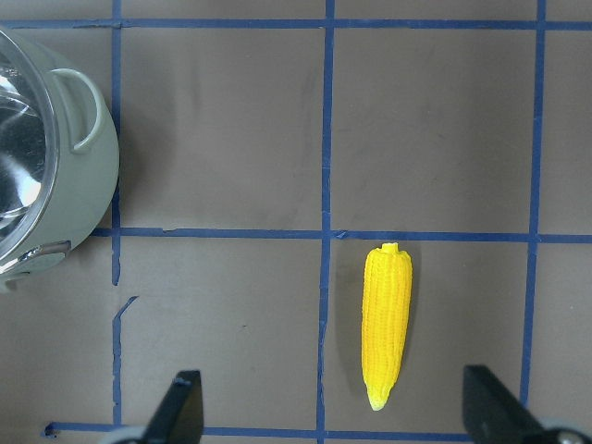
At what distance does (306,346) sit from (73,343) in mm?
277

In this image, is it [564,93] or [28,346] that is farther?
[28,346]

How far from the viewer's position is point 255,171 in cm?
49.3

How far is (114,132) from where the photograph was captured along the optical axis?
45.2 cm

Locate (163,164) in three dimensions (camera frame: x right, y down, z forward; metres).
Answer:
(-0.154, -0.069, 0.495)

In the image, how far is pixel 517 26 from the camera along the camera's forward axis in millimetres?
476

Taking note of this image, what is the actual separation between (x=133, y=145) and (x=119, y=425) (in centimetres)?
33.5

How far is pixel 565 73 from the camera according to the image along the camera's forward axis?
47.8 cm

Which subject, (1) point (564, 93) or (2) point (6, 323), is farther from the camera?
(2) point (6, 323)

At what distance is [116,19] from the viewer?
19.14 inches

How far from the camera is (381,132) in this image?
1.598ft

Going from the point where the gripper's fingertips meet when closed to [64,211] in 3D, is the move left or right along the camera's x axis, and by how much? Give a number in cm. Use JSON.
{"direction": "left", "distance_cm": 22.4}

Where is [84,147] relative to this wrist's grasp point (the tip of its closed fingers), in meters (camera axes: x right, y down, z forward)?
(-0.199, -0.125, 0.217)

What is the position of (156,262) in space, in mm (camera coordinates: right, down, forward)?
(-164, 45, 502)

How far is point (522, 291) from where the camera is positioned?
0.494m

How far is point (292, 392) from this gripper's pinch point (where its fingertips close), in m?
0.375

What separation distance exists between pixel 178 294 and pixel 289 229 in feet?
0.496

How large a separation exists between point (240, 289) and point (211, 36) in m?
0.290

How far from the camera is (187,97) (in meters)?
0.490

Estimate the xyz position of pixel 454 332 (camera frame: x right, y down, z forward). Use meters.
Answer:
(0.183, 0.126, 0.499)

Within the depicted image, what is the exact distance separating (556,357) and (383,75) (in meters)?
0.382

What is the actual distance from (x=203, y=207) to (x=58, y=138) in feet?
0.567

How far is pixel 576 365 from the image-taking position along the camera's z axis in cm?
49.8

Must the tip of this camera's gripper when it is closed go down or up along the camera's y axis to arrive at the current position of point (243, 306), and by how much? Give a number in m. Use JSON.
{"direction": "down", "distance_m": 0.039}
